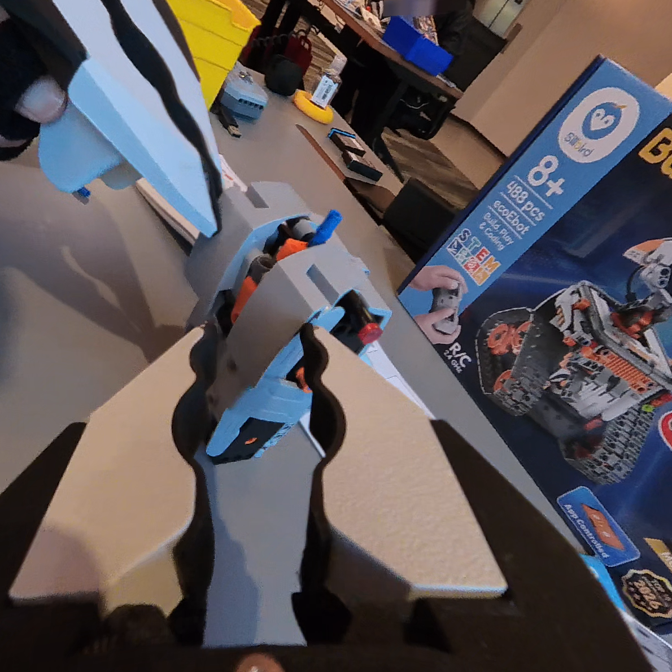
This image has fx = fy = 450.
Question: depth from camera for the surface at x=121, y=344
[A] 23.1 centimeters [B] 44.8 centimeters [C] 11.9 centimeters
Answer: [A] 23.1 centimeters

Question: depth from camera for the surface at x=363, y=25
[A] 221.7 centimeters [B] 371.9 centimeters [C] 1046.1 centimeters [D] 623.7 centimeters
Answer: [A] 221.7 centimeters

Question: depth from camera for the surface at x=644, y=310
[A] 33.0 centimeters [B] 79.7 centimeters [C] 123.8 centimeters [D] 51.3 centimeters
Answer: [A] 33.0 centimeters

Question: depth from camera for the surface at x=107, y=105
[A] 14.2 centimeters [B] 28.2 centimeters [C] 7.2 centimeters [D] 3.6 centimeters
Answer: [A] 14.2 centimeters

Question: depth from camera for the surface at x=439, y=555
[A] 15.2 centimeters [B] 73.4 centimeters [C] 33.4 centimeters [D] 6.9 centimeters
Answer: [D] 6.9 centimeters

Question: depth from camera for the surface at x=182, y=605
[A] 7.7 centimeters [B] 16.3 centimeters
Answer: [B] 16.3 centimeters

